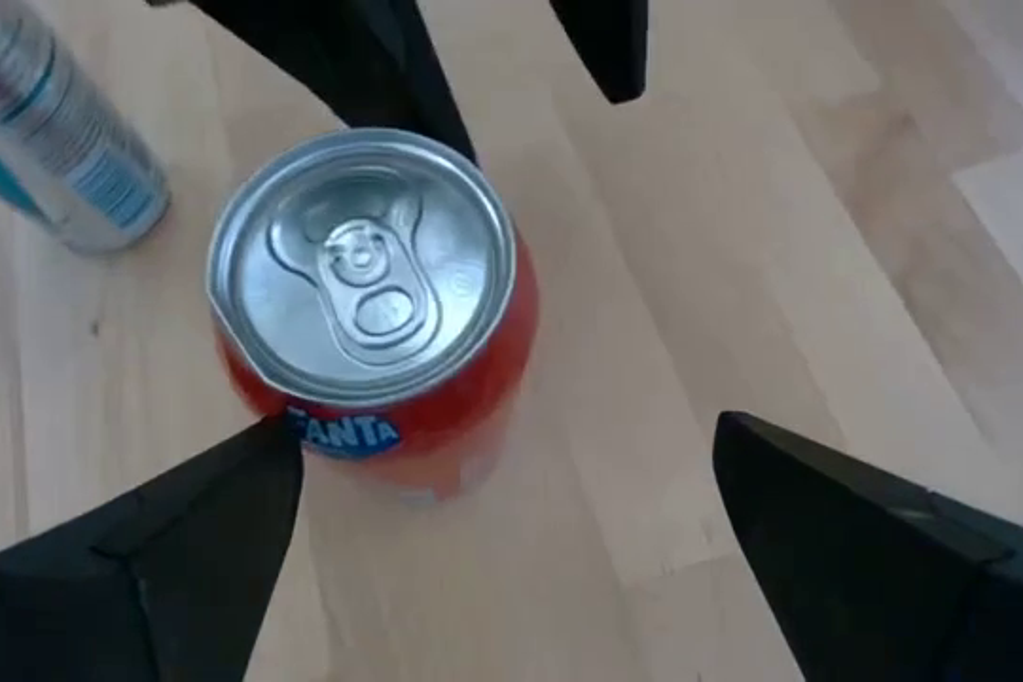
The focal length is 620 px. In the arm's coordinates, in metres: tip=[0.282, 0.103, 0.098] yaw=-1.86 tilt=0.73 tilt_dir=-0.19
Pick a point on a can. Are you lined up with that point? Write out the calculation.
Can: at (370, 305)
Going straight down, the gripper lands at: (514, 507)
Gap right in the image ~ -0.025 m
Gap up in the image ~ 0.023 m
Image right, in the arm's axes = (cos(yaw), sin(yaw)) = (cos(-1.86), sin(-1.86)) = (-0.285, -0.958)
Image up, in the arm's axes = (-sin(yaw), cos(yaw)) = (0.958, -0.285)
Move = gap right * image right + gap up * image up = -0.025 * (-0.285, -0.958) + 0.023 * (0.958, -0.285) = (0.029, 0.017) m
Target = tip + move = (0.282, 0.103) + (0.029, 0.017) = (0.311, 0.120) m
Distance to move = sqrt(0.029**2 + 0.017**2) = 0.034 m
Lined up (within 0.02 m)? 0.034 >= 0.02, so no
